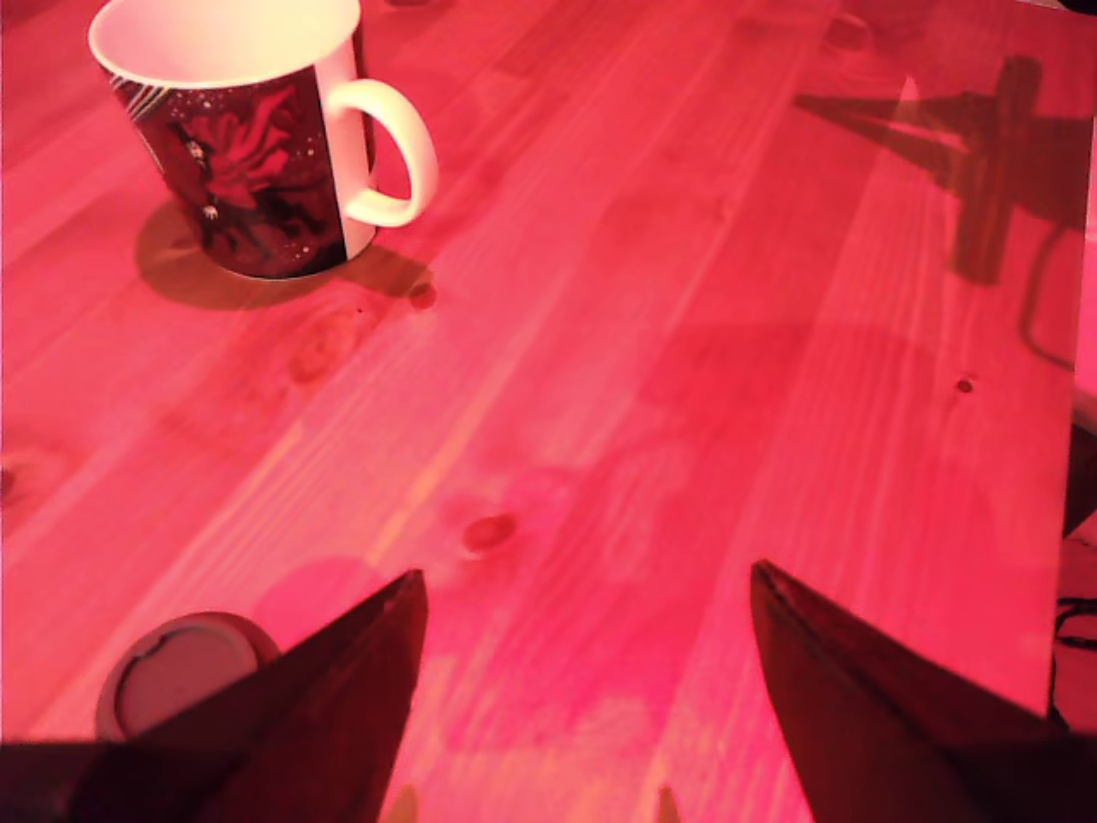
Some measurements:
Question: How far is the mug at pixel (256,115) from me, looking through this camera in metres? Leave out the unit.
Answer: 0.229

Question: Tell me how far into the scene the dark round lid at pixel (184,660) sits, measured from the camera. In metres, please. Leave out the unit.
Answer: 0.156

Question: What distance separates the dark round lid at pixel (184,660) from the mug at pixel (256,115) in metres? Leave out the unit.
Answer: 0.156

